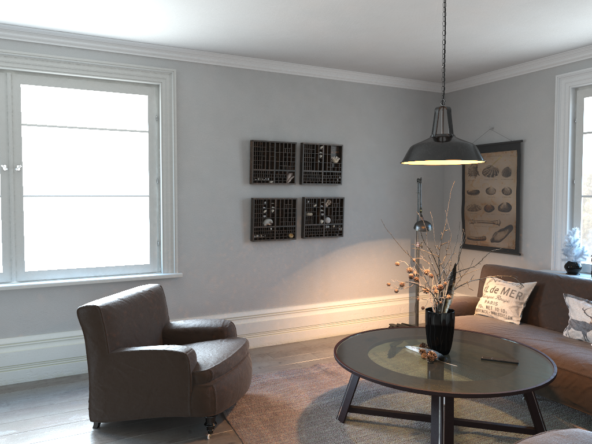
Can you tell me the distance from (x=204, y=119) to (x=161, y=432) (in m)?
2.66

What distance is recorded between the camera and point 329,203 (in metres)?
5.21

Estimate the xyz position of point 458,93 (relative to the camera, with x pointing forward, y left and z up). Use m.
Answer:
(5.78, -1.83, 1.41)

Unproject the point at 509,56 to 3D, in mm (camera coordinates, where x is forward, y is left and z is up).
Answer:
(4695, -1951, 1486)

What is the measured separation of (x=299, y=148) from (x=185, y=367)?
2.70 m

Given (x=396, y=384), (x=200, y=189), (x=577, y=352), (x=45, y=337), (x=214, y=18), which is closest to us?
(x=396, y=384)

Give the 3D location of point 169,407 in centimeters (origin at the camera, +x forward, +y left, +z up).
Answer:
(305, 75, -112)

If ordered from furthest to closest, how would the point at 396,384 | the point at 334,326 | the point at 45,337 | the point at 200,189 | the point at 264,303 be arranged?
the point at 334,326
the point at 264,303
the point at 200,189
the point at 45,337
the point at 396,384

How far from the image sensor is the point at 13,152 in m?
3.99

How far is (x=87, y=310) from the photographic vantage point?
10.4 feet

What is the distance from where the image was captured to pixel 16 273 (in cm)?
403

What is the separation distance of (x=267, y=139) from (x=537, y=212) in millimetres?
2680

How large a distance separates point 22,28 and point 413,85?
3826 millimetres

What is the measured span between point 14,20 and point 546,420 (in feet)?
15.1

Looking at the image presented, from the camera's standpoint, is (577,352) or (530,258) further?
(530,258)

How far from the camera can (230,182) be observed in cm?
479

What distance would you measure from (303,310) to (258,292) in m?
0.53

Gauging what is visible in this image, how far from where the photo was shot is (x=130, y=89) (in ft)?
14.3

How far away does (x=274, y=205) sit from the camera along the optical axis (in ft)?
16.2

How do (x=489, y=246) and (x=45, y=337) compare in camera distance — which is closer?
(x=45, y=337)

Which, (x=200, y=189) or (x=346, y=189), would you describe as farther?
(x=346, y=189)

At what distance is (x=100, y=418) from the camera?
3.17 m

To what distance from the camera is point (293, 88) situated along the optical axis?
505 centimetres
